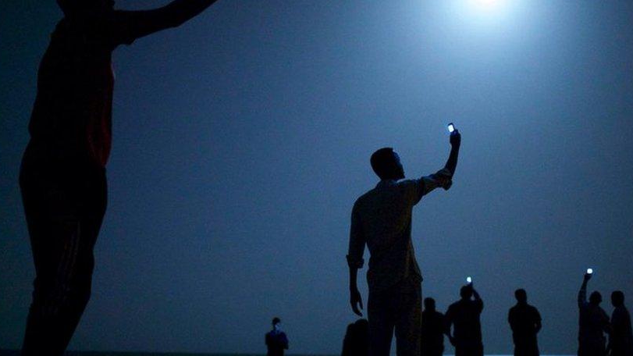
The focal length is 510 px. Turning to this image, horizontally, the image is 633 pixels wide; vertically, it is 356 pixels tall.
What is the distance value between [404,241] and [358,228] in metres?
0.50

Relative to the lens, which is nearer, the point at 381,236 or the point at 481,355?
the point at 381,236

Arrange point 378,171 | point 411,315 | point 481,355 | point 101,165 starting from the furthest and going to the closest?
point 481,355 > point 378,171 > point 411,315 > point 101,165

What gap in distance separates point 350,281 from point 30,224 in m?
2.91

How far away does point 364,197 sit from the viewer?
4065 millimetres

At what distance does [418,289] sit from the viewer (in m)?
3.60

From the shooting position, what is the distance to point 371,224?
12.8 ft

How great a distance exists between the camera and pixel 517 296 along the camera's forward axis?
34.7ft

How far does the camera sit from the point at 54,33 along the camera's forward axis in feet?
6.36

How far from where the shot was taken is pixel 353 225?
13.7 ft

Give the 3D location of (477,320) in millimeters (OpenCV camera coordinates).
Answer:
(3469, 3072, 10868)

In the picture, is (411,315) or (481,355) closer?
(411,315)

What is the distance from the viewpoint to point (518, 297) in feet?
34.9

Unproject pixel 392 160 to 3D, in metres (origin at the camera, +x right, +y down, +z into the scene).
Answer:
(0.61, -0.14, 4.09)

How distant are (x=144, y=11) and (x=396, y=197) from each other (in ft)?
7.75

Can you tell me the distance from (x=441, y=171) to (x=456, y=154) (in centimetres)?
19

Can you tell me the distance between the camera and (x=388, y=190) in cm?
384

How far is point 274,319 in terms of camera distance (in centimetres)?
1675

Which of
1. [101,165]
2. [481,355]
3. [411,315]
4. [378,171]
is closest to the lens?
[101,165]

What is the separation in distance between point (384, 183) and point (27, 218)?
9.06ft

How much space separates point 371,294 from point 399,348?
41 centimetres

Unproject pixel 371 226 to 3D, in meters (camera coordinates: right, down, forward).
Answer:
(0.43, 0.37, 3.89)
